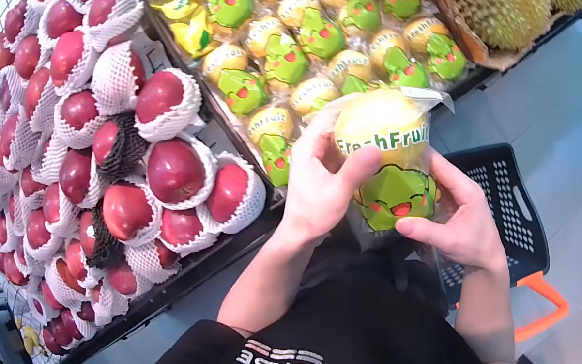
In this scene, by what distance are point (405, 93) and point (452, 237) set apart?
13.3 cm

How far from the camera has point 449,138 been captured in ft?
3.96

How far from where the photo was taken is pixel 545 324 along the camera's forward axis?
46.6 cm

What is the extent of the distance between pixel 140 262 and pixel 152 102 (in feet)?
0.85

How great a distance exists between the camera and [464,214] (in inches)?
9.07

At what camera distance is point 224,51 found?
0.41m

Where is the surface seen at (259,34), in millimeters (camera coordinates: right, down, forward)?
(-56, -220, 411)

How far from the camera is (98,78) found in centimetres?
33.5

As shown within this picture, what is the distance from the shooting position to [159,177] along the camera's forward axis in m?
0.38

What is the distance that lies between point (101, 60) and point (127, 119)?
0.321 feet

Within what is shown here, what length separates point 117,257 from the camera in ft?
1.44

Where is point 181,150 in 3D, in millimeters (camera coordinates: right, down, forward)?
(-157, -43, 402)

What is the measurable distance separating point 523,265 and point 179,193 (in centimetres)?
97.5

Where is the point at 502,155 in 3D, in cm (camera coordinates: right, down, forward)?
(74.1, -9.3, 85.8)

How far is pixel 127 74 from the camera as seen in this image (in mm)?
346

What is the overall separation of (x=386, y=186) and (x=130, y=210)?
14.24 inches

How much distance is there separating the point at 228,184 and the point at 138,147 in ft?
0.48

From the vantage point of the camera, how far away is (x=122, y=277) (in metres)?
0.45
